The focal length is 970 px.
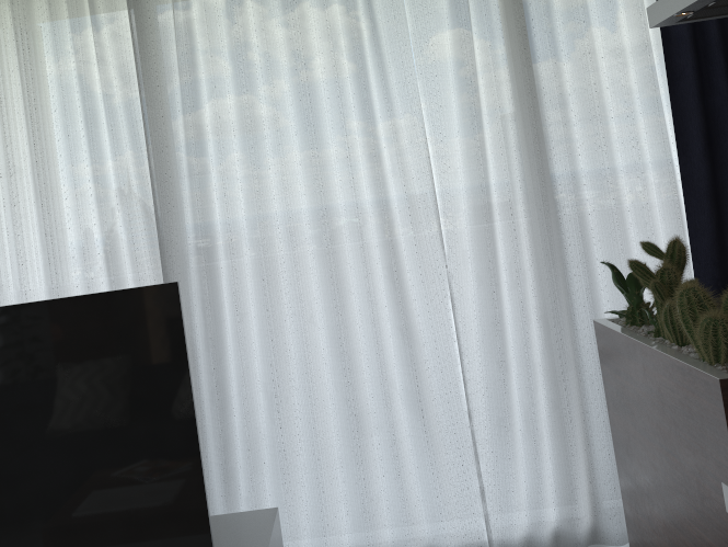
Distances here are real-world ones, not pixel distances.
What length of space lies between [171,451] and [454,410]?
159 cm

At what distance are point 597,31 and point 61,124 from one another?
218 centimetres

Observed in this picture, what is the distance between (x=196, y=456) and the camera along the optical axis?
2509mm

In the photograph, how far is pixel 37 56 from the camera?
3.77m

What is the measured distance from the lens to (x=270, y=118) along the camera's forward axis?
12.4ft

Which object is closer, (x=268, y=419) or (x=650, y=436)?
(x=650, y=436)

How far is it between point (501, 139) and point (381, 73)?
534 mm

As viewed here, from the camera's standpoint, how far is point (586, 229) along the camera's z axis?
3.83 metres

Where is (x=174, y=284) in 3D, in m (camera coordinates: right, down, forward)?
(-0.49, 0.03, 2.48)

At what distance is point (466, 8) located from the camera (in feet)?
12.1

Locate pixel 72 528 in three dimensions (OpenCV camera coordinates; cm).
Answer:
(-74, 64, 252)

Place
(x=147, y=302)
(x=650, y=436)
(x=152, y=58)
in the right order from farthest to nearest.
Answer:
(x=152, y=58) → (x=650, y=436) → (x=147, y=302)

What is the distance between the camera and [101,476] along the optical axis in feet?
8.23

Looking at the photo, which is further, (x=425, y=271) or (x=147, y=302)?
(x=425, y=271)

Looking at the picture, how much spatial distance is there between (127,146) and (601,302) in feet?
6.46

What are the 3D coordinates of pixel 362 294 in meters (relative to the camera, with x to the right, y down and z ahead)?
(-0.01, 0.08, 3.83)

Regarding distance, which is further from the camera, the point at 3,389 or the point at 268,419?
the point at 268,419

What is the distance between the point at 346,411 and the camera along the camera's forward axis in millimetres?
3827

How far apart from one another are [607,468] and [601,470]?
3cm

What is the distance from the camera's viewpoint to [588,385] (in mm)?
3866

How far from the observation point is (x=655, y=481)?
272 cm

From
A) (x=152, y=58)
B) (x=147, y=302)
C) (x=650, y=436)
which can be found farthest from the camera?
(x=152, y=58)

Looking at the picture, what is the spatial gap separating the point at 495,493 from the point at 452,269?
2.85ft
